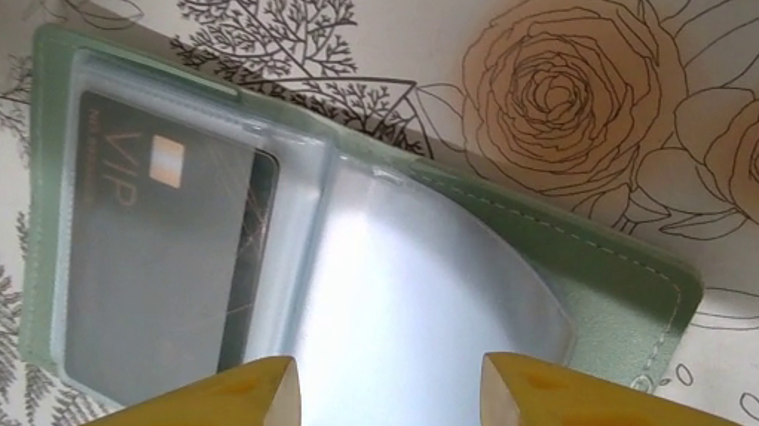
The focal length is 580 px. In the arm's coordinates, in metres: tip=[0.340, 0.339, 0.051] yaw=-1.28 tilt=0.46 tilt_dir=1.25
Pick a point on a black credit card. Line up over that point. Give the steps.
Black credit card: at (173, 201)
Where the gripper would land: (447, 299)
Gap right in the image: about -0.067 m
Gap up in the image: about 0.017 m
Image right, in the arm's axes = (cos(yaw), sin(yaw)) = (cos(-1.28), sin(-1.28)) = (0.287, -0.958)
Image up, in the arm's axes = (-sin(yaw), cos(yaw)) = (0.958, 0.287)
Move = gap right * image right + gap up * image up = -0.067 * (0.287, -0.958) + 0.017 * (0.958, 0.287) = (-0.003, 0.069) m
Goal = tip + move = (0.340, 0.339) + (-0.003, 0.069) = (0.337, 0.408) m
Length of the move = sqrt((-0.003)^2 + 0.069^2) = 0.069 m
Lined up already (within 0.02 m)? 0.069 >= 0.02, so no
